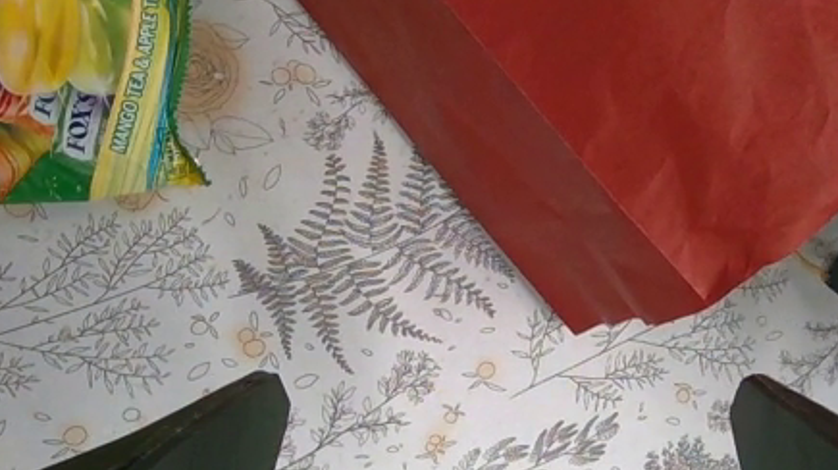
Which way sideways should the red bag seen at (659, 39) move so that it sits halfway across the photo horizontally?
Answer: left
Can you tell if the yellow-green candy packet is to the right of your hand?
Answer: nope
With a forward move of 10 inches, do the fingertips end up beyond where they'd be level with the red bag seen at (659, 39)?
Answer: yep
